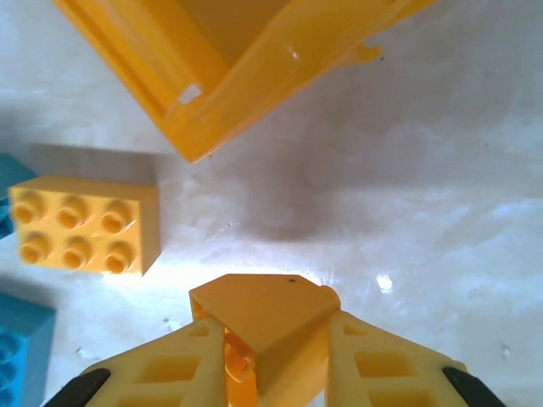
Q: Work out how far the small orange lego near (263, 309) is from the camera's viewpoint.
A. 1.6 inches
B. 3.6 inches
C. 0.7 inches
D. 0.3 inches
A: B.
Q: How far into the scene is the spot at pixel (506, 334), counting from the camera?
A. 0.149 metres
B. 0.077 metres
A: A.
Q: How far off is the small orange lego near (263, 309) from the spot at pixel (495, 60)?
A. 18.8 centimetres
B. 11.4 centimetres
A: B.
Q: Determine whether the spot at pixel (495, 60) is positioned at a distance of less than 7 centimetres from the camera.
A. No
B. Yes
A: A.
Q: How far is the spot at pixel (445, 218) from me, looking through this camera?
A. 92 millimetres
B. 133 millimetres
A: B.
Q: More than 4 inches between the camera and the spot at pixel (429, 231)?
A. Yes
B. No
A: A.
